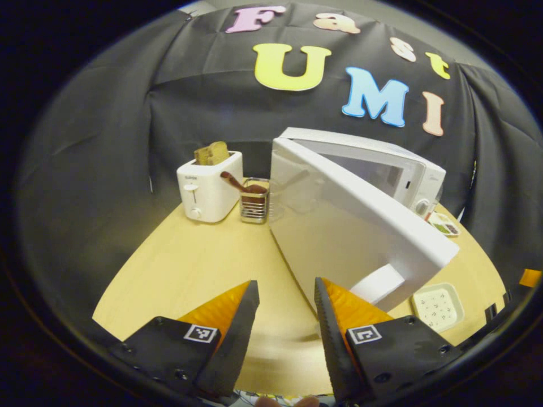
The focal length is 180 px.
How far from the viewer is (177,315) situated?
9.15 inches

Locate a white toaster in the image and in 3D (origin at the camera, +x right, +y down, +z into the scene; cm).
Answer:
[208, 189], at (-16.1, -4.0, 44.0)

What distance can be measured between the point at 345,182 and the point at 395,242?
83mm

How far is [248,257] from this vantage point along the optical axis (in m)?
0.394

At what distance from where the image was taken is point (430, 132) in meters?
0.657

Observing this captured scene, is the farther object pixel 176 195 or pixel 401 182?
pixel 176 195

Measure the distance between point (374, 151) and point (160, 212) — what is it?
0.976 metres

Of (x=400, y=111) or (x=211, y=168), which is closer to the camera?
(x=211, y=168)

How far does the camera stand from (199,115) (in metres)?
0.679

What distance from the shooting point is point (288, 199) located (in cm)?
31.0

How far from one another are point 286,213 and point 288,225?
0.026m

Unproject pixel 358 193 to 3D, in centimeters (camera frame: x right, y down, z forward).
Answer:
(7.7, -1.1, 14.6)

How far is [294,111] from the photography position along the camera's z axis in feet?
2.336

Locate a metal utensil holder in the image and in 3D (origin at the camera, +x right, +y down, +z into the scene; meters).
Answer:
(254, 200), at (-0.045, -0.008, 0.482)

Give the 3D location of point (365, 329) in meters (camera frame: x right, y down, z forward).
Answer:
(0.043, 0.070, 0.057)

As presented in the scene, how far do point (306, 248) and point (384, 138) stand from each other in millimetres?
856

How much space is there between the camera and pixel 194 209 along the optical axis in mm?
471

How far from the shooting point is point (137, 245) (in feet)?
2.167

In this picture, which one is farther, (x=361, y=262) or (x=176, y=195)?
(x=176, y=195)
